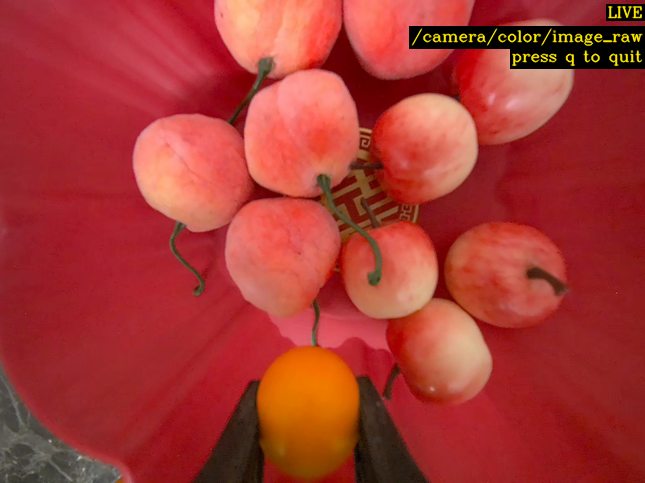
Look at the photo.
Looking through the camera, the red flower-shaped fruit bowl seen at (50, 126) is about 9.1 cm away.
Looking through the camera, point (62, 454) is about 15.1 cm away.
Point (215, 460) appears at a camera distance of 6.1 cm.
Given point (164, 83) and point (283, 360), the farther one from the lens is point (164, 83).
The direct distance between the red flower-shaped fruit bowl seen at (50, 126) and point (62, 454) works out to 17.4 cm.
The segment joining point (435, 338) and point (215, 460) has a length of 7.2 cm.
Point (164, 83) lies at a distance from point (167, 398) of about 11.7 cm.
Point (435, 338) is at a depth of 9.4 cm.
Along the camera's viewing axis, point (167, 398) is 10.2 cm out.
